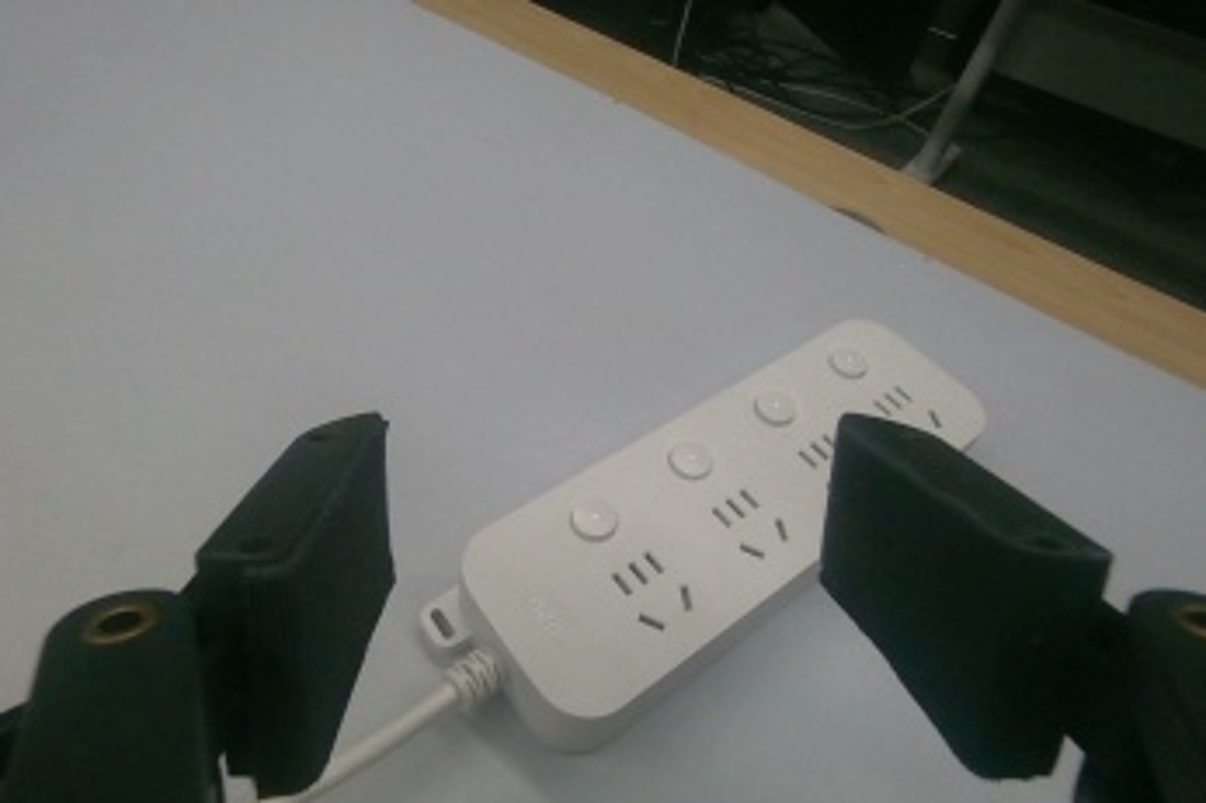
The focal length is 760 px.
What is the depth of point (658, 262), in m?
0.354
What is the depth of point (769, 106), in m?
1.517
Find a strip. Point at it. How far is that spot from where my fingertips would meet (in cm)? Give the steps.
Where the fingertips would meet: at (583, 460), depth ≈ 11.2 cm
Strip: at (710, 523), depth ≈ 23.6 cm
Ahead = object depth - fingertip depth = 23.6 - 11.2 = 12.4 cm
Right of the fingertips ≈ 5.0 cm
Down from the fingertips ≈ 2.7 cm
Distance = √(ahead² + right² + down²) = √(12.4² + 5.0² + 2.7²) = 13.6 cm
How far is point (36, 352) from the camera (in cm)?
29.8
